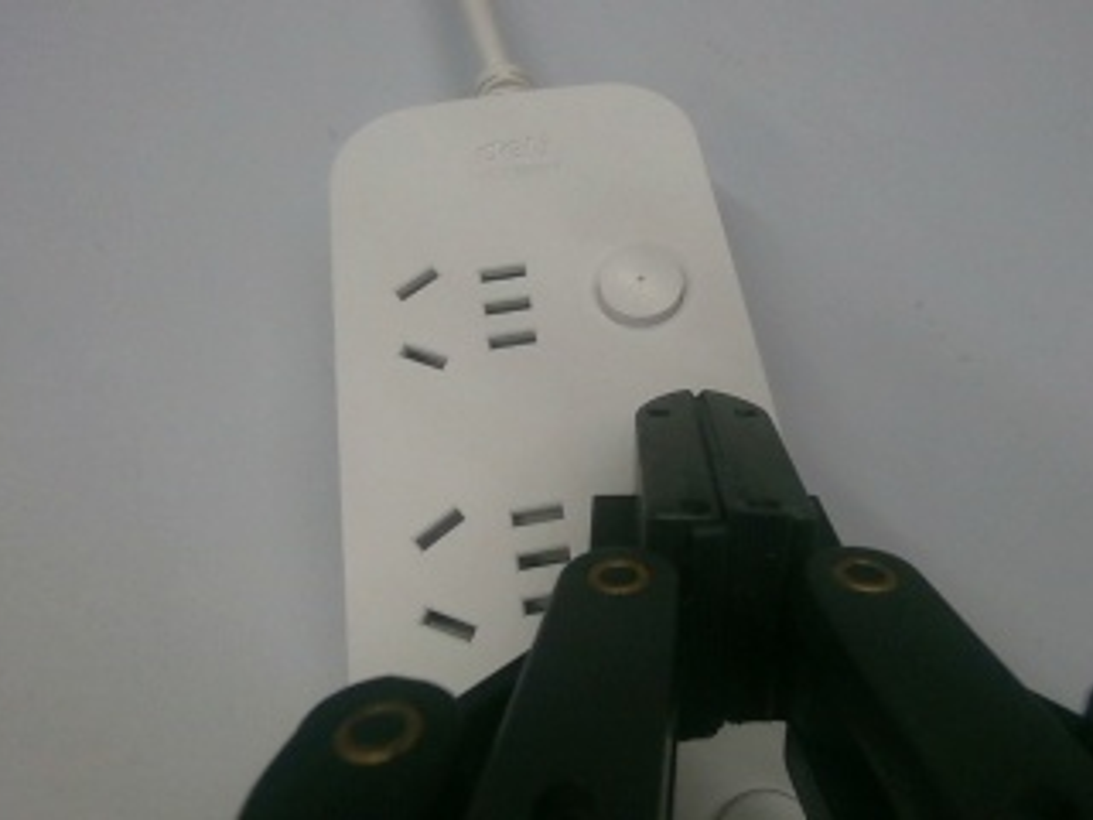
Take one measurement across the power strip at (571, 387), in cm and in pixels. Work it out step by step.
Actual size: about 6.5 cm
Endpoints: (341, 397), (764, 379)
Apparent size = sqrt((764 - 341)^2 + (397 - 379)^2) = 423 px
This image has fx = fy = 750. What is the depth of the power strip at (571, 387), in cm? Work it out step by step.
Depth = focal length * actual size / apparent size = 750 * 6.5 / 423 = 11.5 cm
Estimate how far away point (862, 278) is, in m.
0.16
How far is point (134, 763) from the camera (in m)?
0.12
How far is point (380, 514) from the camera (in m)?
0.11
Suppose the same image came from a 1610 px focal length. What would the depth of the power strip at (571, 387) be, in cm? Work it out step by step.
Depth = focal length * actual size / apparent size = 1610 * 6.5 / 423 = 24.7 cm
